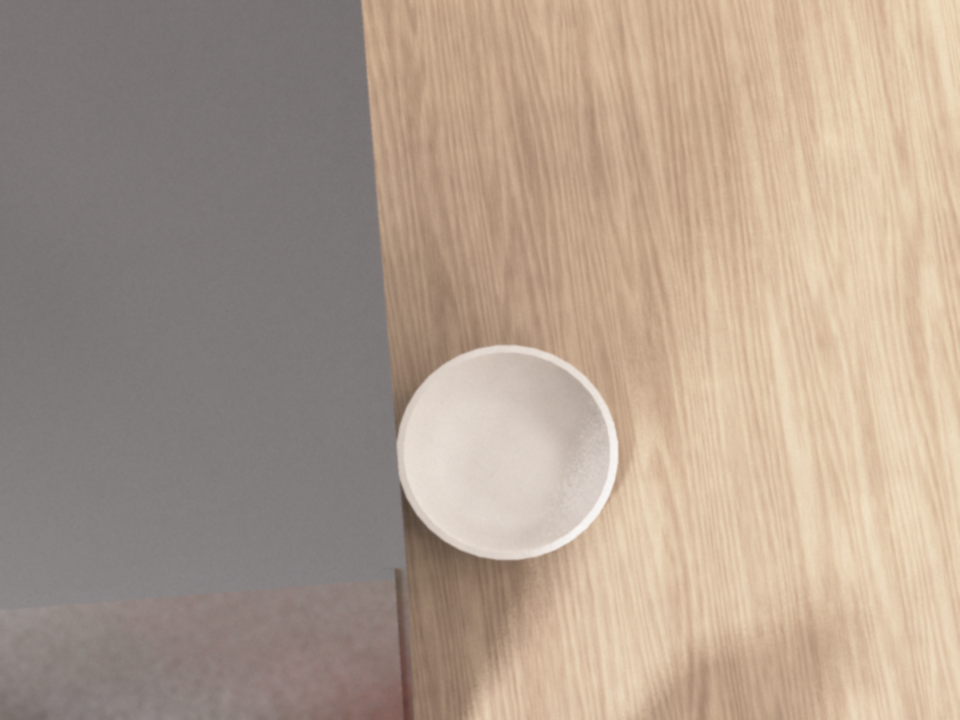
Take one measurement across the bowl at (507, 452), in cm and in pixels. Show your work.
Real size ~ 9.2 cm
Endpoints: (507, 346), (507, 559)
Size in pixels = 559 - 346 = 213 px
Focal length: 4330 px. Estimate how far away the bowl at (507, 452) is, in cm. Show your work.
Depth = focal length * real size / size in pixels = 4330 * 9.2 / 213 = 187.0 cm
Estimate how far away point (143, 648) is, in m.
1.43
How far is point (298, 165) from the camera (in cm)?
139.4
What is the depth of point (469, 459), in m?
1.84
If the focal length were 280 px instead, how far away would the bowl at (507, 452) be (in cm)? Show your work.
Depth = focal length * real size / size in pixels = 280 * 9.2 / 213 = 12.1 cm
